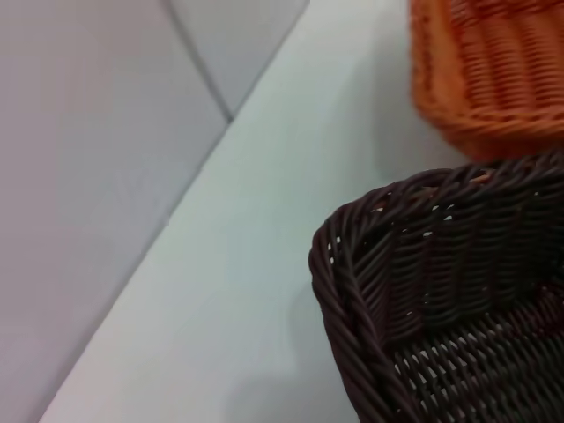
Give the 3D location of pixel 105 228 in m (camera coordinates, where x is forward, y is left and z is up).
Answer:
(0.431, 0.136, -0.012)

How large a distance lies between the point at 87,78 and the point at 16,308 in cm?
17.0

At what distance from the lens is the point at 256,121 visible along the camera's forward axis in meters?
0.52

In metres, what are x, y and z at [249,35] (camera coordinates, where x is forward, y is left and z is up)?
(0.536, 0.026, 0.177)

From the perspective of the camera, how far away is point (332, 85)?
51.8 cm

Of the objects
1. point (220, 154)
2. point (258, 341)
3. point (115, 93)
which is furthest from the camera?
point (220, 154)

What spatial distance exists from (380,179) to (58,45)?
26.0 centimetres

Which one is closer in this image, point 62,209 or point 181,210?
point 62,209

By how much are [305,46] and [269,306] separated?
30.1 centimetres

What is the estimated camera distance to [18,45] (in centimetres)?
34.3

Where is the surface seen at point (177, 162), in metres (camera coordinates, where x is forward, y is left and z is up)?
(0.498, 0.091, 0.048)

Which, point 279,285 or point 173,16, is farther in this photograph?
point 173,16

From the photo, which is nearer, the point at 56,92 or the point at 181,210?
the point at 56,92

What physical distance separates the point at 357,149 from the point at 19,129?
0.864ft

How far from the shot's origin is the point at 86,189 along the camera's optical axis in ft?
1.34

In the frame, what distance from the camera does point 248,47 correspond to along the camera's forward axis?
53.9 centimetres

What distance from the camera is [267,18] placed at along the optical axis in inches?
21.60

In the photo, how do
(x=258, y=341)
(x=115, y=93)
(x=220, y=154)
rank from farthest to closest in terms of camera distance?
1. (x=220, y=154)
2. (x=115, y=93)
3. (x=258, y=341)

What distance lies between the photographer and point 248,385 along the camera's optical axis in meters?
0.36

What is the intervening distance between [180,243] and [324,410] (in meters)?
0.18

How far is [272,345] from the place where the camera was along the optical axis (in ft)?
1.20

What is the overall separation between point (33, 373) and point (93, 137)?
17.8cm

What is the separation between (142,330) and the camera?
0.40m
